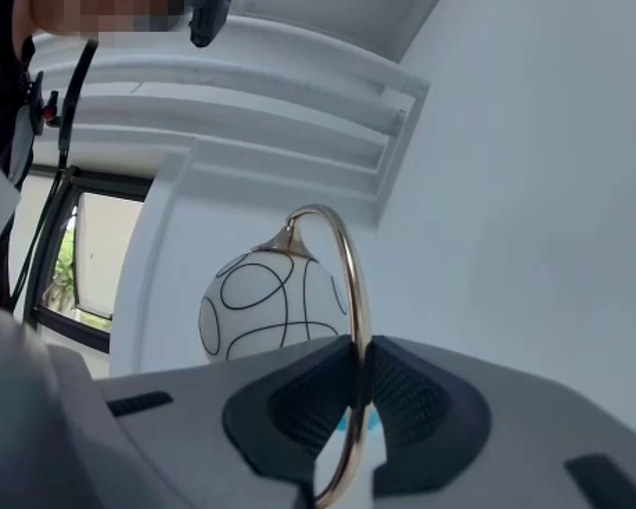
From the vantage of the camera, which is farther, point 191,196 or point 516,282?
point 191,196

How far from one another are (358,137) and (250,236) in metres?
0.677

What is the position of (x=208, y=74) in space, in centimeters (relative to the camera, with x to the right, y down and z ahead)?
(-47.3, -69.8, 64.5)

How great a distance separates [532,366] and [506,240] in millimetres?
235

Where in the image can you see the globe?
[265, 304]

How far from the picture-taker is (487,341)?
12.50 inches

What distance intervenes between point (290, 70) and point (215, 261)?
2.581 ft

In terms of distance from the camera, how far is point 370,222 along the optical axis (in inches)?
37.33

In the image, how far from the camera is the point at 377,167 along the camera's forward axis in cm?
100.0

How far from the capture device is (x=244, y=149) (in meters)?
0.929

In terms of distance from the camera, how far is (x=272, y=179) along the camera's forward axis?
915 millimetres

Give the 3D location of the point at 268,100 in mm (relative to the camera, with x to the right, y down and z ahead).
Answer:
(-244, -664, 791)

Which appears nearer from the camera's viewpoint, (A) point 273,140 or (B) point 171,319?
(B) point 171,319

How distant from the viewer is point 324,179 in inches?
37.95

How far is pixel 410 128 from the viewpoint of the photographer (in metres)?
0.681

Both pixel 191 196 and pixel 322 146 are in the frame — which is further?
pixel 322 146

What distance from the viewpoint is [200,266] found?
768 mm

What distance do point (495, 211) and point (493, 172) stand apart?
0.088m
